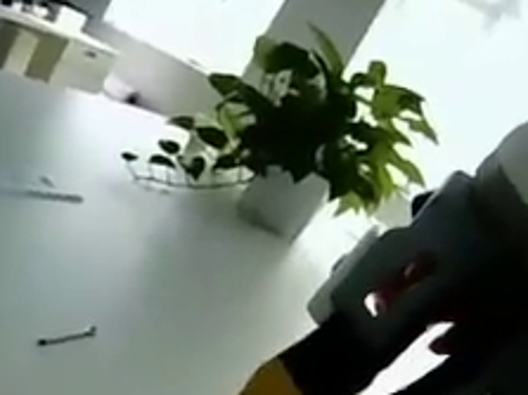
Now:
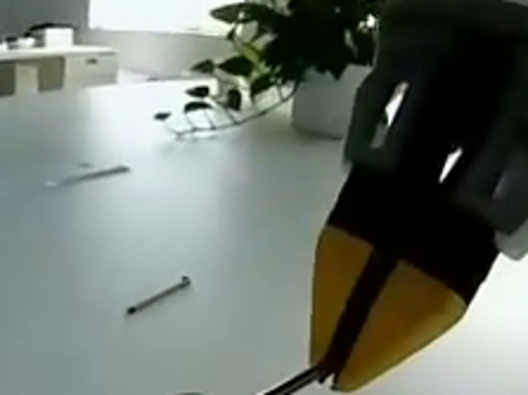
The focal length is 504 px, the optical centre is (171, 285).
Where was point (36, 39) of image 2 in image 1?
[50, 12]
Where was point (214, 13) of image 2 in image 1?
[214, 77]
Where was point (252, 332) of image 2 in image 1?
[129, 393]
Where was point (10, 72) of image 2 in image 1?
[13, 33]
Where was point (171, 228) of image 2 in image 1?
[97, 275]
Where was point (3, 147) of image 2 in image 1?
out of view
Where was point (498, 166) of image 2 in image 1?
moved
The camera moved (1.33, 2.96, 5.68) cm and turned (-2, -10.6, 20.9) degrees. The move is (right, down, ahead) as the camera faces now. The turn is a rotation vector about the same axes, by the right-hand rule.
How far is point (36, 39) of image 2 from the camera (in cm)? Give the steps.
Match in image 1: (50, 12)
Lens distortion: too large to triangulate
Estimated depth ≈ 346.0 cm
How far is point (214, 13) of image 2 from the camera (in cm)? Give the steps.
Match in image 1: (214, 77)
Lens distortion: too large to triangulate
Estimated depth ≈ 76.0 cm
